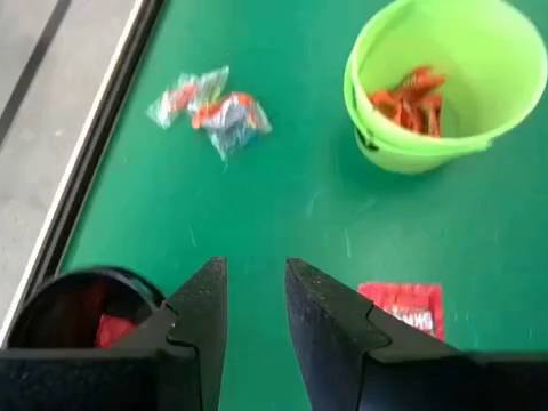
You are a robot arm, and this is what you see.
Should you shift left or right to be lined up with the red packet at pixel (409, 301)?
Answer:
right
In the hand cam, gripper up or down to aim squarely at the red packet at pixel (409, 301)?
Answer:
down
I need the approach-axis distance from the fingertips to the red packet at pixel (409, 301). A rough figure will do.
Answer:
around 21 centimeters
